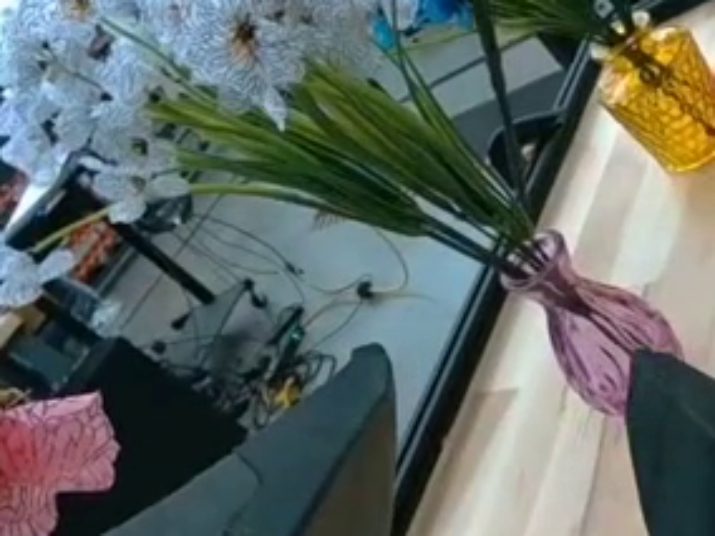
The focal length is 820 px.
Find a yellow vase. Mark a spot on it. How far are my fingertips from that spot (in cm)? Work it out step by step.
Where the fingertips would meet: pixel (515, 384), depth ≈ 11.0 cm
Yellow vase: pixel (660, 94), depth ≈ 52.7 cm
Ahead = object depth − fingertip depth = 52.7 − 11.0 = 41.7 cm
Right of the fingertips ≈ 13.2 cm
Down from the fingertips ≈ -11.4 cm
Total distance = √(ahead² + right² + down²) = √(41.7² + 13.2² + (-11.4)²) = 45.2 cm
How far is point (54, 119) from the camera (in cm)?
22.9
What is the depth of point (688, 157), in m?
0.546
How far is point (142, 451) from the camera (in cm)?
255.4
